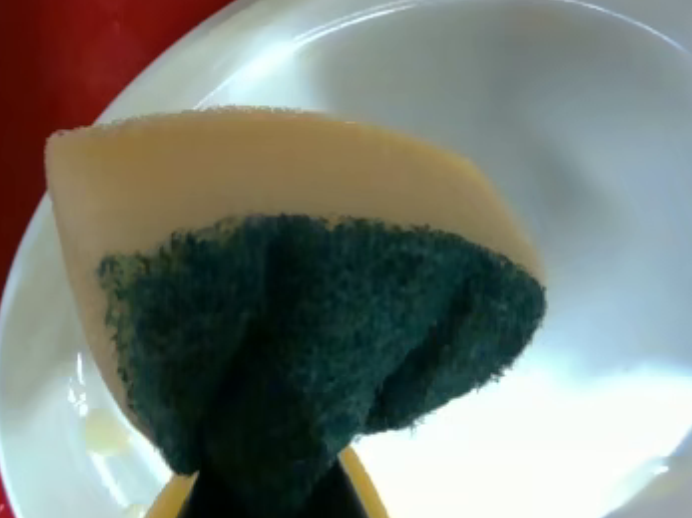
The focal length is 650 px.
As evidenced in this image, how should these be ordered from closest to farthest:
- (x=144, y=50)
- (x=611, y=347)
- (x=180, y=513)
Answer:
(x=180, y=513)
(x=144, y=50)
(x=611, y=347)

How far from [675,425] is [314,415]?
137mm

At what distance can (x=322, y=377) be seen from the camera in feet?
0.24

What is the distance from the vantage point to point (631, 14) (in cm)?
12.5

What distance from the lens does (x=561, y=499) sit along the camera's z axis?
0.588ft

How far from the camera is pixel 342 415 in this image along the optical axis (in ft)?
0.24

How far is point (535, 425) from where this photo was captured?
16.7 centimetres

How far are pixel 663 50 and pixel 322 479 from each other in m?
0.11

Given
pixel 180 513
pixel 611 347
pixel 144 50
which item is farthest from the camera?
pixel 611 347

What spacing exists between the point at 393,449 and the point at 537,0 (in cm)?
10.5

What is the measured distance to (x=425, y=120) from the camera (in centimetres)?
12.7

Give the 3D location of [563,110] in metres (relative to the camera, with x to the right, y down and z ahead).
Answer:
(0.043, -0.030, 0.132)

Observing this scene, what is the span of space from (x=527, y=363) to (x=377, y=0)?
0.09m

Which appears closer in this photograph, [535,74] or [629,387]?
[535,74]

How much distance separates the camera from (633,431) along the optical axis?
0.572 ft

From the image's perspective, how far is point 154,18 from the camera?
0.11m

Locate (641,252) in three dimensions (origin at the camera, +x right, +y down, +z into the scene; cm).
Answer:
(6.5, -0.2, 15.1)

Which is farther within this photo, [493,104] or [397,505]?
[397,505]

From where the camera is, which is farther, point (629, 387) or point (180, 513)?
point (629, 387)

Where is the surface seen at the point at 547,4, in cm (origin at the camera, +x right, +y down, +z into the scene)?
(3.7, -4.7, 12.0)

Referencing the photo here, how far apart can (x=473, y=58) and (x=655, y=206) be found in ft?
0.18

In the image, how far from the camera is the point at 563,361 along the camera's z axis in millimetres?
160

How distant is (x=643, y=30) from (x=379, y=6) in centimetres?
5.2
